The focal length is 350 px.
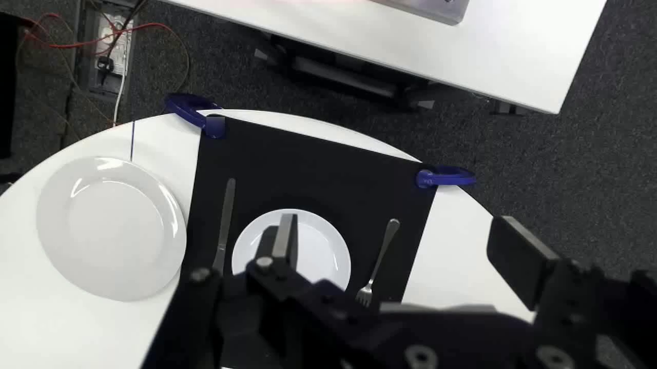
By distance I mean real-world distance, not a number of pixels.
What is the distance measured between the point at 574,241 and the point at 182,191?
1428 mm

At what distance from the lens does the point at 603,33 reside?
1176mm

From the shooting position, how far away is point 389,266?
0.572 m

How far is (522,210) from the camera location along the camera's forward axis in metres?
1.319

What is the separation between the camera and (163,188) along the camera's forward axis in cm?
55.0

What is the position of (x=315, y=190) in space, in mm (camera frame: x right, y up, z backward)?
(-12, -11, -551)

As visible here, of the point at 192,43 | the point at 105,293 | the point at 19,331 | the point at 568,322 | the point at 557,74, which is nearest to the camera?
the point at 568,322

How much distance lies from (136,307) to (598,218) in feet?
5.007

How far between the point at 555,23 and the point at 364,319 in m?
0.547

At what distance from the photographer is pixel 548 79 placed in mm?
485

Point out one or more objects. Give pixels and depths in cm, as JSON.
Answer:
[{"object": "small plate", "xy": [323, 251], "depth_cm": 56.5}, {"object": "fork", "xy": [380, 257], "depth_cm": 56.5}, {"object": "knife", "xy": [227, 215], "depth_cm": 56.6}, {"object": "table", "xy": [77, 333], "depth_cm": 63.4}, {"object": "black mat", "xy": [313, 169], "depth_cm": 54.4}]

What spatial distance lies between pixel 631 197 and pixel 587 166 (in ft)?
0.677

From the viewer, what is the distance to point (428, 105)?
3.772 feet

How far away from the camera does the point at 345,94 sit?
1.253 m

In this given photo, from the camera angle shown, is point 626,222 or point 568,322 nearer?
point 568,322

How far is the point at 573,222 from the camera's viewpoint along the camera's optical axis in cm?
132.1

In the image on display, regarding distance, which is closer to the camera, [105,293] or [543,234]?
[105,293]

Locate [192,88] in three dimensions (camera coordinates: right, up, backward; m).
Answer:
(-0.473, 0.346, -1.271)
